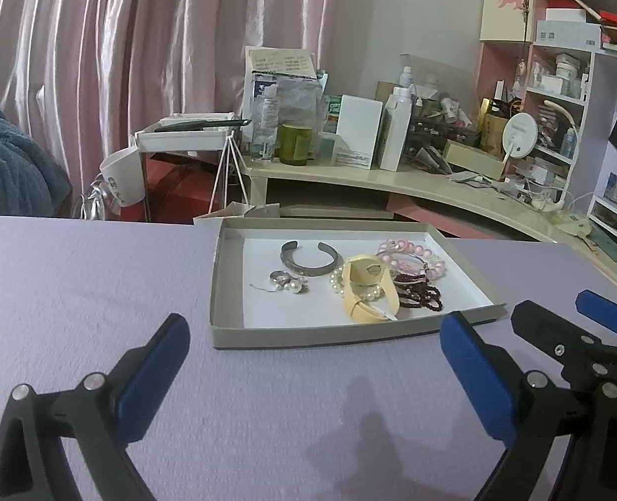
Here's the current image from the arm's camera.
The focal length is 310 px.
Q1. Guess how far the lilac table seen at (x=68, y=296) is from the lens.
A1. 0.244 meters

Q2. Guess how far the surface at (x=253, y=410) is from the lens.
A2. 0.192 meters

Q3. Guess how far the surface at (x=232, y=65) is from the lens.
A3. 0.846 meters

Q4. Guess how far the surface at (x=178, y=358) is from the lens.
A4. 0.089 meters

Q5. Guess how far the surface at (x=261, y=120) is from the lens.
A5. 0.657 meters

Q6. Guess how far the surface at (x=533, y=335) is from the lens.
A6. 0.112 meters

